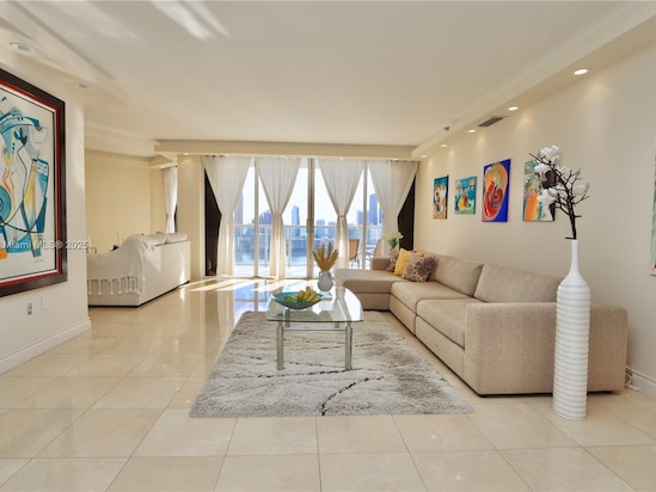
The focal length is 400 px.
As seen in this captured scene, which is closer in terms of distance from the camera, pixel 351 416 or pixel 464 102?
pixel 351 416

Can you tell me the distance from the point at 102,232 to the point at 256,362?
6897 mm

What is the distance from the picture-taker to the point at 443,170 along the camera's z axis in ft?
22.2

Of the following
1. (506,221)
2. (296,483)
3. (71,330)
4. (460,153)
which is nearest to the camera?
(296,483)

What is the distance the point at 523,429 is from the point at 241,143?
6.40 metres

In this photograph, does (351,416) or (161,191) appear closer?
(351,416)

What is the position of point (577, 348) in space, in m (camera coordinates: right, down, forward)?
(1.51, 0.62, 2.46)

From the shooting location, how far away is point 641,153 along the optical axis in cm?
296

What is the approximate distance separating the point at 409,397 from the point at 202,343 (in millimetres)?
2091

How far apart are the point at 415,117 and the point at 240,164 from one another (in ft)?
12.8

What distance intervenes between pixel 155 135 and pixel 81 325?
3864 mm

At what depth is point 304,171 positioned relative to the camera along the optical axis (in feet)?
27.3

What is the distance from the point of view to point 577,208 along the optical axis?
3.59m

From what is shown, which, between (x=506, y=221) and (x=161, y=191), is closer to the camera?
(x=506, y=221)

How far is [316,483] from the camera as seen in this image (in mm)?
1817

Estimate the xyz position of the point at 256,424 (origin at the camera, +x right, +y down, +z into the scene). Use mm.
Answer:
(-421, 1045, 2318)

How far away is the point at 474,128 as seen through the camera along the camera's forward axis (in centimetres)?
523

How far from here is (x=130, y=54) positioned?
347cm

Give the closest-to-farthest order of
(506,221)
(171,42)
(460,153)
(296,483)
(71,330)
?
(296,483) → (171,42) → (71,330) → (506,221) → (460,153)

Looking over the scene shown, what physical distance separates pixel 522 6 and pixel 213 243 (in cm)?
680

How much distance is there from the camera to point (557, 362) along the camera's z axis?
101 inches

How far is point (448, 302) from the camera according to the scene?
388 centimetres

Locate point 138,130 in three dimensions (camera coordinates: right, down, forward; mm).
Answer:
(-3105, -1883, 6421)
